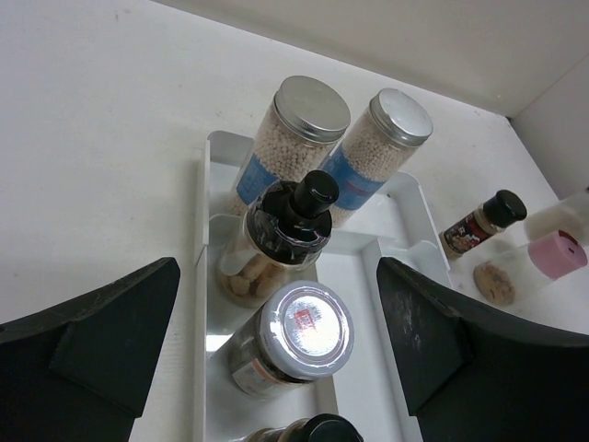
1. What width must the gripper clear to close on the round black cap at (503, 209) in cm? Format: JSON
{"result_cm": 4.2}
2. the white-lidded jar at (295, 343), width
Report lengths in cm. Format: JSON
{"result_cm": 5.5}
3. What distance separates the round black cap at (503, 209) from the white-capped jar at (306, 120) in cm? Format: JSON
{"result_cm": 27.1}
4. When you look at this picture and think about how far things are from the camera, which would you say is nearer, the round black cap at (503, 209) or the white-lidded jar at (295, 343)? Format: JSON
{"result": "white-lidded jar"}
5. Find the distance between the white-capped jar at (306, 120) and the camera. Report lengths in cm. Format: JSON
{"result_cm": 24.5}
